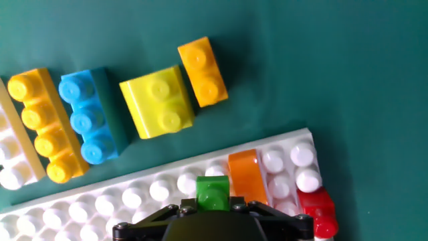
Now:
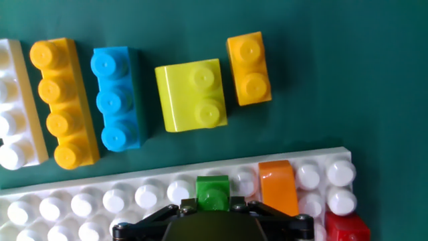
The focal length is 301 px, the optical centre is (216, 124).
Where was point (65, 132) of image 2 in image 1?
[51, 152]
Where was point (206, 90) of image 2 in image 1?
[165, 99]
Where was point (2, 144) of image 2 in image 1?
[2, 168]
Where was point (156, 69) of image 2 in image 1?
[120, 84]
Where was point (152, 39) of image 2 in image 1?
[115, 56]
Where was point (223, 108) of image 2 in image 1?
[185, 112]
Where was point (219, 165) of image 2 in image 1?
[194, 160]
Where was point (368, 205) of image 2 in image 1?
[340, 177]
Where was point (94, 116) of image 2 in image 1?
hidden
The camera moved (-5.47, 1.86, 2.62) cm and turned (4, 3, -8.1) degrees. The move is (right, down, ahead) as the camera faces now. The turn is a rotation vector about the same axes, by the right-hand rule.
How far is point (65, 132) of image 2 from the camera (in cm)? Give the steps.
In image 1: (51, 152)
Lens distortion: small
Corrected for the turn = (51, 152) rotated by (-4, -3, 8.1) degrees = (25, 149)
Disparity in x = 25 - 65 = -40 px
Pixels from centre = 25 - 216 = -191 px
Depth = (focal length × move right - pixels from centre × move ahead) / disparity = (301 × (-5.47) - (-191) × 2.62) / (-40) = (-1646.47 - (-500.42)) / (-40) = -1146.05 / (-40) = 28.7 cm
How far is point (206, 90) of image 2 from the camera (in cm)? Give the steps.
In image 1: (165, 99)
Lens distortion: small
Corrected for the turn = (165, 99) rotated by (-4, -3, 8.1) degrees = (152, 112)
Disparity in x = 152 - 206 = -54 px
Pixels from centre = 152 - 216 = -64 px
Depth = (focal length × move right - pixels from centre × move ahead) / disparity = (301 × (-5.47) - (-64) × 2.62) / (-54) = (-1646.47 - (-167.68)) / (-54) = -1478.79 / (-54) = 27.4 cm
